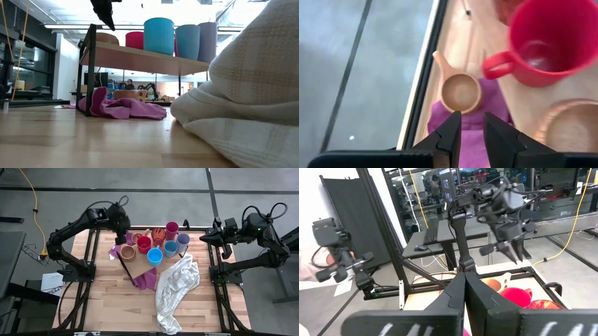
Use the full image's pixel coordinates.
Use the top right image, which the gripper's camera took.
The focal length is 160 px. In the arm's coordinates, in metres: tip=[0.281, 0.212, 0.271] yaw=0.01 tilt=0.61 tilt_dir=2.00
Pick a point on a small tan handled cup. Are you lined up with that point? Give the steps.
Small tan handled cup: at (460, 92)
Spot straight below the gripper: (492, 121)
Gap right in the picture ≈ -0.084 m
Gap up in the picture ≈ 0.072 m
Picture right, in the arm's axes = (cos(yaw), sin(yaw)) = (cos(0.01), sin(0.01)) = (1.000, 0.010)
Picture up, in the arm's axes = (-sin(yaw), cos(yaw)) = (-0.010, 1.000)
Move = gap right × picture right + gap up × picture up = -0.084 × (1.000, 0.010) + 0.072 × (-0.010, 1.000) = (-0.085, 0.071) m
Target = tip + move = (0.281, 0.212) + (-0.085, 0.071) = (0.196, 0.283) m
Length of the move = √((-0.085)² + 0.071²) = 0.111 m
Lined up (within 0.02 m)? 0.111 ≥ 0.02, so no
